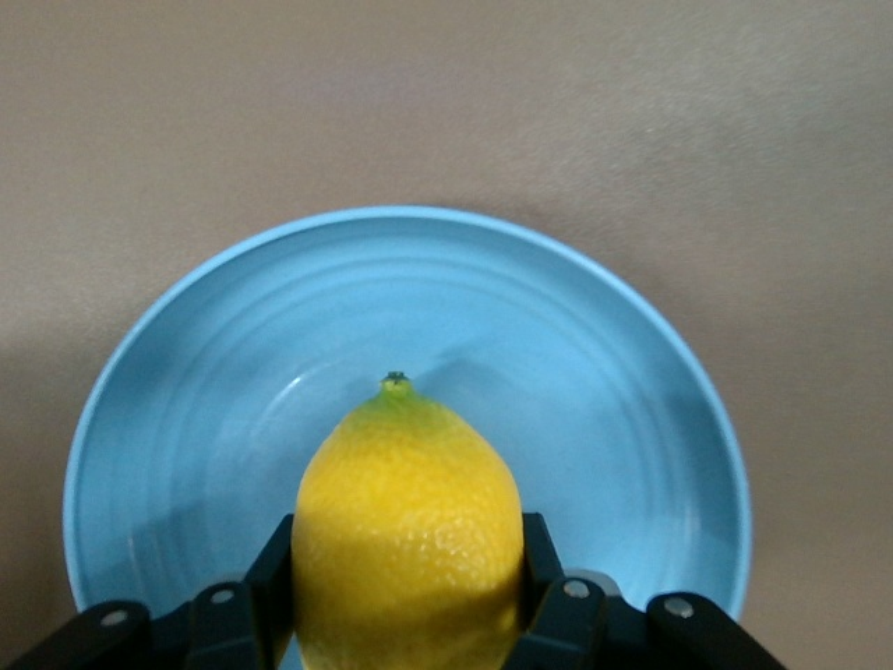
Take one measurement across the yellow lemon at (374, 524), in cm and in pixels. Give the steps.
True span ~ 5.3 cm
Endpoints: (293, 524), (522, 524)
Apparent span = 522 - 293 = 229 px
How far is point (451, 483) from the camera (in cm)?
11.8
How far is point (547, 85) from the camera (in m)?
0.156
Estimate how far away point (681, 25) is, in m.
0.152
